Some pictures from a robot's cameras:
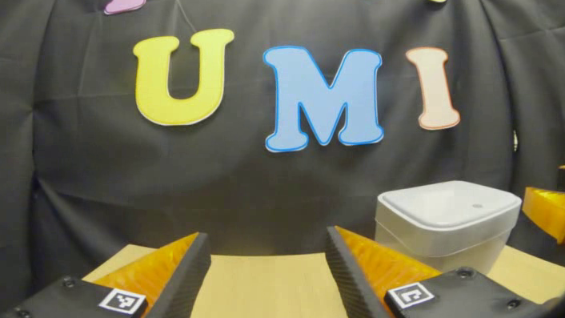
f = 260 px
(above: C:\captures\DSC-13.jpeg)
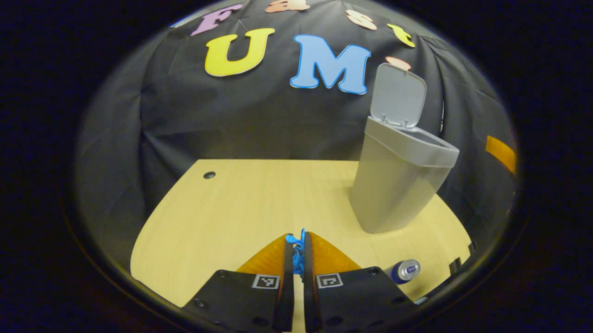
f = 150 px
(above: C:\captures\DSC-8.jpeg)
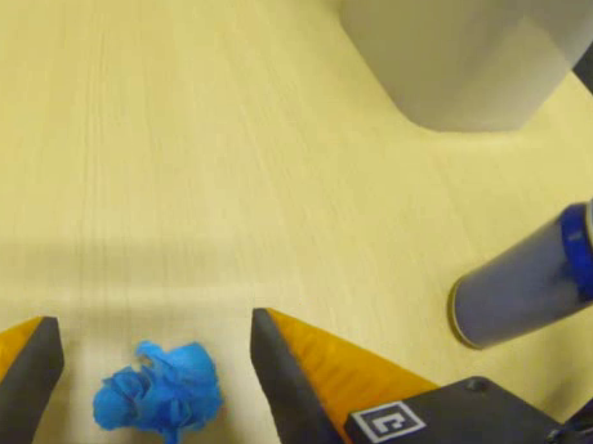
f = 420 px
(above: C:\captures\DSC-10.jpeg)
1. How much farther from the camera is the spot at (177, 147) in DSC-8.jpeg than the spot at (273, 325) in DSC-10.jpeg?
309 mm.
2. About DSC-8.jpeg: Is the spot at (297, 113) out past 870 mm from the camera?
No.
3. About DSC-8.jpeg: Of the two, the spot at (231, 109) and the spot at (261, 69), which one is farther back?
The spot at (231, 109).
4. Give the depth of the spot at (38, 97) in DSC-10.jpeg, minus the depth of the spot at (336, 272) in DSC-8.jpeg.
156 mm.
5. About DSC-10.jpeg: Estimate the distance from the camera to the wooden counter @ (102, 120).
225 mm.
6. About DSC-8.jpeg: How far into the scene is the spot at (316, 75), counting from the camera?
345 mm.
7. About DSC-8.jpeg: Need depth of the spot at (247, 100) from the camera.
385 mm.
